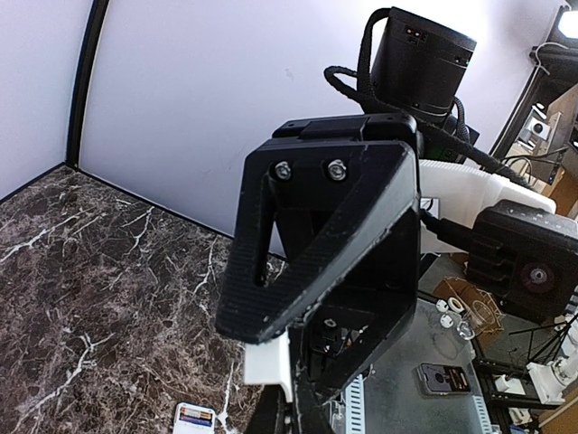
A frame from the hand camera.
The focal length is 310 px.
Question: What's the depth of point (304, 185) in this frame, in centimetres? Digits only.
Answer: 11.3

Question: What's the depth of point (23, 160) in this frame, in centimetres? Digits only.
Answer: 54.5

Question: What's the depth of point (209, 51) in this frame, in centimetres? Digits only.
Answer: 60.2

